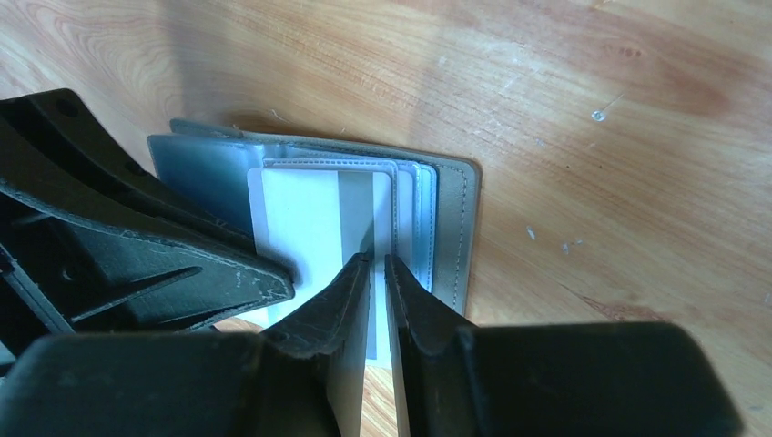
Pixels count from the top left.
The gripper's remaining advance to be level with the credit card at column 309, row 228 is 1.1 cm.
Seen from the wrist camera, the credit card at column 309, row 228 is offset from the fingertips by 2.2 cm to the left.
